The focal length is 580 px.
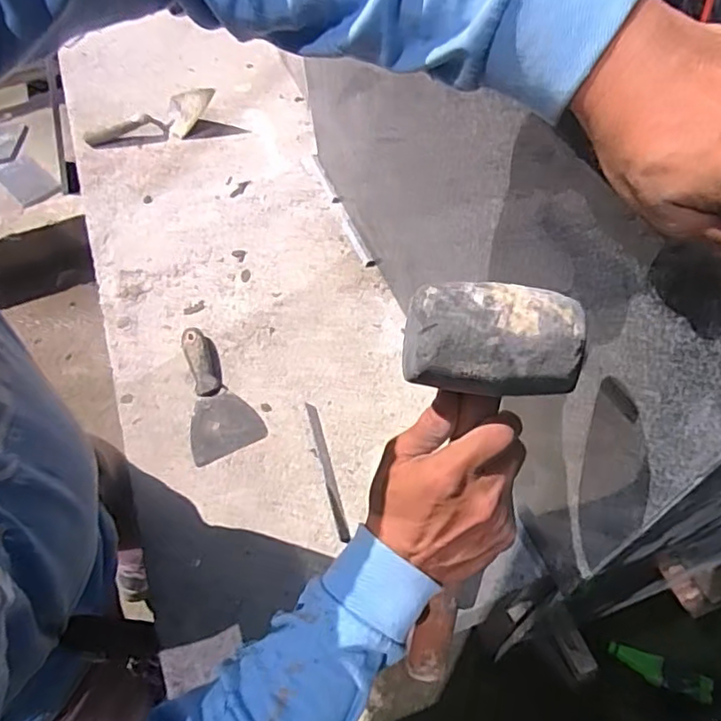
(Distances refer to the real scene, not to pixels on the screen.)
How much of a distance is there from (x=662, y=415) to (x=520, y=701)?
1.134 m

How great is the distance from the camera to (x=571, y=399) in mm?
445

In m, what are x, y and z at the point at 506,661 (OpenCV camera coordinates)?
(0.324, 0.670, 1.294)

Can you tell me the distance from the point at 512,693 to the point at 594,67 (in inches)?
52.34

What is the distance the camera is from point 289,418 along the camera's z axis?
775 millimetres

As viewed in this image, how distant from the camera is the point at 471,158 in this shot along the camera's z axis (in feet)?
1.502

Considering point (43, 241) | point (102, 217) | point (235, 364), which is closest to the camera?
point (235, 364)

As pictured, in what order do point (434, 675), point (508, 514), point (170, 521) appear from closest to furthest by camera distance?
point (508, 514) → point (434, 675) → point (170, 521)

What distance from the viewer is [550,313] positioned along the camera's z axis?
1.006 ft

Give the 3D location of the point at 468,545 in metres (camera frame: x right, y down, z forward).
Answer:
(0.065, 0.112, 0.352)

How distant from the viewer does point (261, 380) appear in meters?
0.812

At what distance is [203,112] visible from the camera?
1158mm

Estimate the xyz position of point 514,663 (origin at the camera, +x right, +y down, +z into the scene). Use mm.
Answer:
(341, 671, 1290)

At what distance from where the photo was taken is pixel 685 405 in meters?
0.321

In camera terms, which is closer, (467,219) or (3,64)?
(3,64)

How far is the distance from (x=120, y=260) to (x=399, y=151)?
51.3 cm

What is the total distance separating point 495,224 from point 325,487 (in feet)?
1.302

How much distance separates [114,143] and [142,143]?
0.182 feet

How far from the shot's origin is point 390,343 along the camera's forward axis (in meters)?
0.828

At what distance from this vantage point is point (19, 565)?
32.3 centimetres

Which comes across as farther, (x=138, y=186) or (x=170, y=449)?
(x=138, y=186)

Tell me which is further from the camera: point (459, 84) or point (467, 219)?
point (467, 219)

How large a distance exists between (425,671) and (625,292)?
12.92 inches
